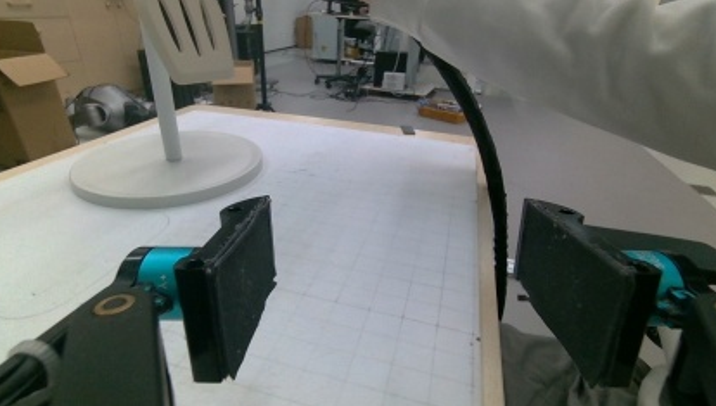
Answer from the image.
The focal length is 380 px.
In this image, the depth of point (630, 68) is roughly 0.30 m.
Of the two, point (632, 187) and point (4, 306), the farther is point (632, 187).
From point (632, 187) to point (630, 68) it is 2.29 m.
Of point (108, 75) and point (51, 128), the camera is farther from point (108, 75).
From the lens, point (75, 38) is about 2.51 m away.
